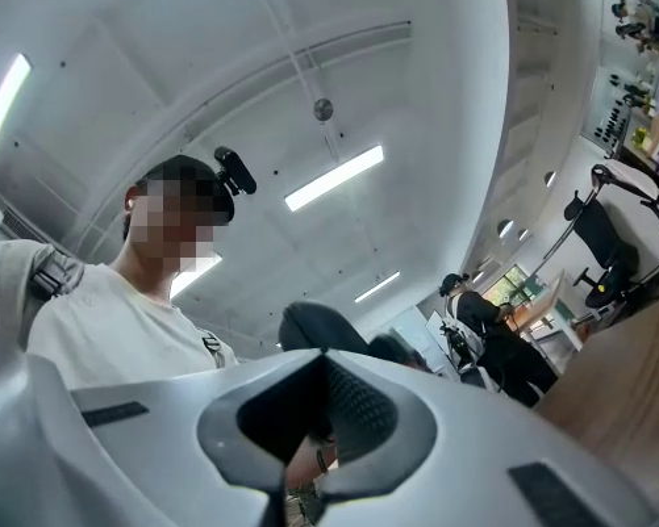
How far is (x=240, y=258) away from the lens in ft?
10.939

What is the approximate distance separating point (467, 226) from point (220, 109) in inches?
157.01

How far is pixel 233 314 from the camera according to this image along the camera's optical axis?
4449 mm

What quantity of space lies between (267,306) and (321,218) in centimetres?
268.1

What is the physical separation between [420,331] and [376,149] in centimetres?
438.3

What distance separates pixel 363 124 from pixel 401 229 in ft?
9.275

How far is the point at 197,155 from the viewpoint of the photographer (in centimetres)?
185.0

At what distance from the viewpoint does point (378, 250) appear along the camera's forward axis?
16.020ft

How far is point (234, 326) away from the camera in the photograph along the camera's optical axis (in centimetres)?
484.9

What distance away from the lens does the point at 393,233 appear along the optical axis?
4.637m

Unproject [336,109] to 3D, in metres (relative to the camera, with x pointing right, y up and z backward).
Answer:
(0.089, 1.938, -2.104)

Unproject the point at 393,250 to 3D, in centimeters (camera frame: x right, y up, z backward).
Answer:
(173.0, 34.5, -518.0)

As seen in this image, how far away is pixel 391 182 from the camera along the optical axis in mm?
3428

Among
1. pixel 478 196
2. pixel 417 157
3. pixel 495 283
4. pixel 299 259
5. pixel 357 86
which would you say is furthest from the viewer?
pixel 495 283

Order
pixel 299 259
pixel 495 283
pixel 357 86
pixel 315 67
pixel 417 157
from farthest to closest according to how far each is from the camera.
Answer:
pixel 495 283
pixel 299 259
pixel 417 157
pixel 357 86
pixel 315 67

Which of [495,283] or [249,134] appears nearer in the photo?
[249,134]

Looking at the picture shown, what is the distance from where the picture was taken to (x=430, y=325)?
13.626 ft

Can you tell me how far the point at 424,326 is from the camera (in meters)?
4.637

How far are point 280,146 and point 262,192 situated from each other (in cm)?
69.9

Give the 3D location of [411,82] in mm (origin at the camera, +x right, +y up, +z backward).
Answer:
(1157, 2517, -2038)

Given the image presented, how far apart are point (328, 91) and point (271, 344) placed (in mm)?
6414

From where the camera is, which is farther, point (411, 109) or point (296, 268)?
point (296, 268)

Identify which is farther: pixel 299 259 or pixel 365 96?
pixel 299 259
